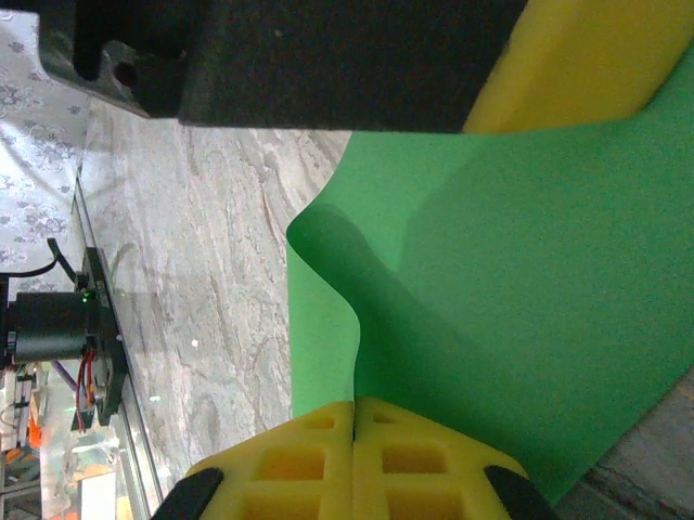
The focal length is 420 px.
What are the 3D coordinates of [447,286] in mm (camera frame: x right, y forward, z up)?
(23, 97, -6)

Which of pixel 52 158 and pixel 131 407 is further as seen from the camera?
pixel 52 158

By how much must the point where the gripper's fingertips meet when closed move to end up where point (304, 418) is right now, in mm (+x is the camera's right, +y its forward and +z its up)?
(-10, -12, 5)

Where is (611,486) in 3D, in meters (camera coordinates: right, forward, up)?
(0.043, 0.069, -0.037)

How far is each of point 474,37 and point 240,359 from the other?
15.8 centimetres

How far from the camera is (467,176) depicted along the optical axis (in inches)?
3.66

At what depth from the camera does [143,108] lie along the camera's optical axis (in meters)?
0.056

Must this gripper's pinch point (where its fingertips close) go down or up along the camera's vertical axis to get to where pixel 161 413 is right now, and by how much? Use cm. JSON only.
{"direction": "down", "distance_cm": 5.7}

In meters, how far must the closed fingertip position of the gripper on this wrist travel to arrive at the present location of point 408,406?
0.018

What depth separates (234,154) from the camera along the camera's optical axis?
0.190 meters

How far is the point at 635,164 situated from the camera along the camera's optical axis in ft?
0.223

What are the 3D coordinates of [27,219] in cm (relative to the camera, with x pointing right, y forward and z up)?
(-45.8, 59.8, 5.9)

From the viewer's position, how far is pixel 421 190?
0.339 feet

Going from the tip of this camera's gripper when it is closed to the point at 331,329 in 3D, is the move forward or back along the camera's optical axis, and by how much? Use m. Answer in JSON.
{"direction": "forward", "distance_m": 0.035}

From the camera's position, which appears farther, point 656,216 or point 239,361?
point 239,361

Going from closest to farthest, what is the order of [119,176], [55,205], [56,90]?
[119,176] → [56,90] → [55,205]

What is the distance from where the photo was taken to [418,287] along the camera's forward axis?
0.338 ft

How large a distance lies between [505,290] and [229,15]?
6.9 cm

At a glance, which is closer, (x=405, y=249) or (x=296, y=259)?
(x=405, y=249)

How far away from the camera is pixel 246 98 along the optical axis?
48mm

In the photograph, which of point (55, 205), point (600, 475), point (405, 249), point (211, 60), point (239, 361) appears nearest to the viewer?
point (211, 60)

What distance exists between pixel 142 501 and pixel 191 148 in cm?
23.0

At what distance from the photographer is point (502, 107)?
0.047 m

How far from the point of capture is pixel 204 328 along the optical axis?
0.207 metres

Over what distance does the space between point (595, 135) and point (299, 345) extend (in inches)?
4.05

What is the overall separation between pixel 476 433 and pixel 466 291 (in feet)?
0.099
